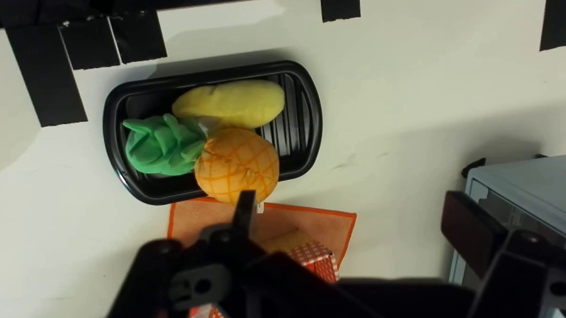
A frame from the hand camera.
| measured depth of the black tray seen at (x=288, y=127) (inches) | 17.9 |
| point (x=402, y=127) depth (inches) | 20.0 |
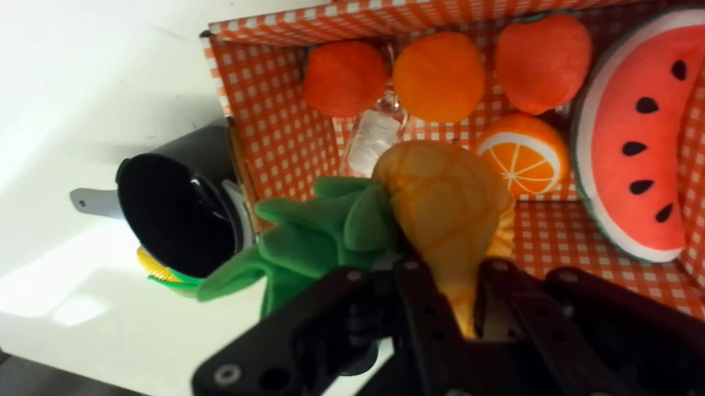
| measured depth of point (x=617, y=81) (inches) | 8.1 |
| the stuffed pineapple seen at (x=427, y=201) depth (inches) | 5.8 |
